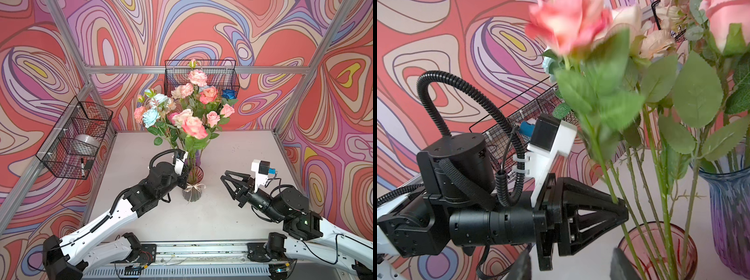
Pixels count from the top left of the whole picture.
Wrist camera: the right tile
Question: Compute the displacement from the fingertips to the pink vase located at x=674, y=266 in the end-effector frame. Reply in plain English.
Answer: Approximately 13.9 cm to the right, 17.9 cm down and 11.7 cm forward.

